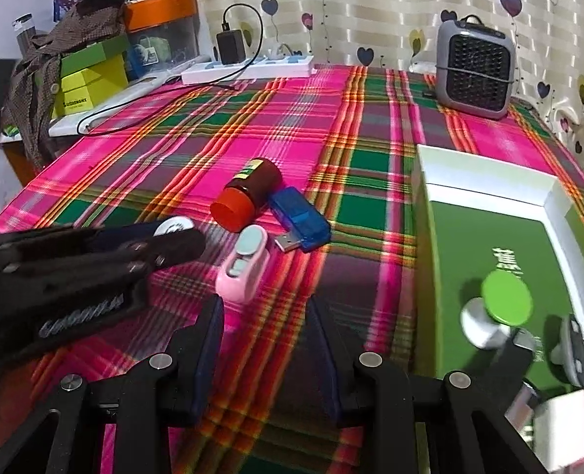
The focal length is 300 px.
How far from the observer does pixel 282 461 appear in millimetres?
110

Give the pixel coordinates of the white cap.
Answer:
[175,225]

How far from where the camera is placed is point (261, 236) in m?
0.18

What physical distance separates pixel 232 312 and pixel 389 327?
0.09 m

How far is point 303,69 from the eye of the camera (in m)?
0.46

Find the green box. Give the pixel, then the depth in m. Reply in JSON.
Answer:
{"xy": [509, 231], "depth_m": 0.195}

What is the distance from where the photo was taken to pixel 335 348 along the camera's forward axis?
8.8cm

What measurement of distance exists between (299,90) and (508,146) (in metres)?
0.31

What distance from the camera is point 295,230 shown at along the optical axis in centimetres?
19.6

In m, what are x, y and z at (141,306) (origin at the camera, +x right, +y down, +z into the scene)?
(-0.054, 0.026, 0.098)

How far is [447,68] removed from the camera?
32.6cm

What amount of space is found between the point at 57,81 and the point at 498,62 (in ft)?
2.68

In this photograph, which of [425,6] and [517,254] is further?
[425,6]

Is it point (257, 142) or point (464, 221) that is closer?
point (464, 221)

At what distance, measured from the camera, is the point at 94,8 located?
432 mm

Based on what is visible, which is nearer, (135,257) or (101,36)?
(135,257)

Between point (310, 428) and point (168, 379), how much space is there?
8.4cm

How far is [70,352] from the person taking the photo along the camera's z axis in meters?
0.15

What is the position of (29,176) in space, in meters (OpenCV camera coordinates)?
(-0.944, -0.215, 0.775)
